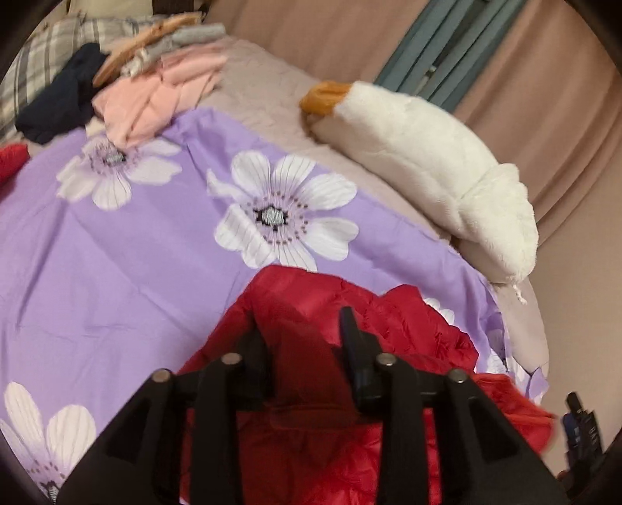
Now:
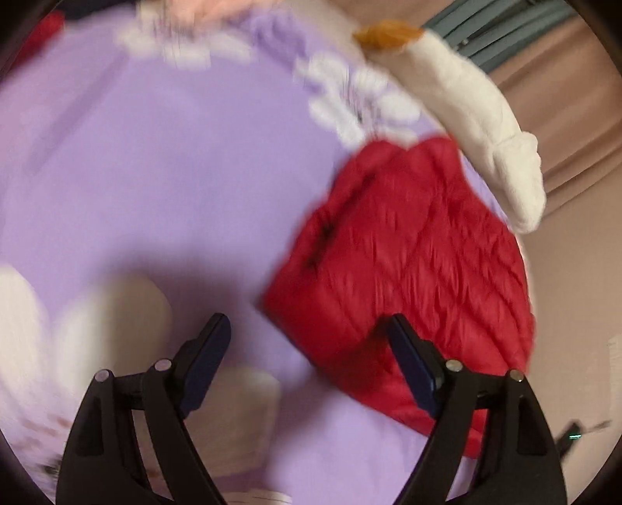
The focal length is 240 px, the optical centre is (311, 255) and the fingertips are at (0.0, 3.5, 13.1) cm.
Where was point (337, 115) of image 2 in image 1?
[243, 234]
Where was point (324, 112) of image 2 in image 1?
[229, 235]
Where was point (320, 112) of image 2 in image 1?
[224, 236]
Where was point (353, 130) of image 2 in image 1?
[259, 249]
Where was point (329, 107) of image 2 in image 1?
[236, 226]
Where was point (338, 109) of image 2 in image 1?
[244, 227]
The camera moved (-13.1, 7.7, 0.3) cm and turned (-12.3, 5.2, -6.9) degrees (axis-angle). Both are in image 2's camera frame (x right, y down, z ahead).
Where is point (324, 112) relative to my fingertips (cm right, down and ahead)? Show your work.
Match in image 1: (229, 235)
Lens distortion: large, but it has little effect on this depth
Corrected for the turn = (229, 235) rotated by (12.3, -5.2, 6.9) degrees = (206, 167)
Shift in x = 206 − 324 = -118 px
Pixels from centre = 206 − 311 = -105 px
Depth = (focal length × move right − pixels from centre × move ahead) / shift = (240 × (-13.1) − (-105) × 0.3) / (-118) = (-3144 − (-31.5)) / (-118) = -3112.5 / (-118) = 26.4 cm
Right of the camera ≈ 1.6 cm
Down from the camera ≈ -18.0 cm
Offset = (right, down, depth) − fingertips = (1.6, -18.0, 26.4) − (0.0, 3.5, 13.1) = (1.6, -21.5, 13.3) cm
Would the fingertips close on that exact spot? no
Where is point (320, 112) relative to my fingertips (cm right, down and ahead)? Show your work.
Match in image 1: (224, 236)
Lens distortion: large, but it has little effect on this depth
Corrected for the turn = (224, 236) rotated by (12.3, -5.2, 6.9) degrees = (200, 168)
Shift in x = 200 − 320 = -120 px
Pixels from centre = 200 − 311 = -111 px
Depth = (focal length × move right − pixels from centre × move ahead) / shift = (240 × (-13.1) − (-111) × 0.3) / (-120) = (-3144 − (-33.3)) / (-120) = -3110.7 / (-120) = 25.9 cm
Right of the camera ≈ 1.1 cm
Down from the camera ≈ -17.7 cm
Offset = (right, down, depth) − fingertips = (1.1, -17.7, 25.9) − (0.0, 3.5, 13.1) = (1.1, -21.2, 12.8) cm
Would the fingertips close on that exact spot? no
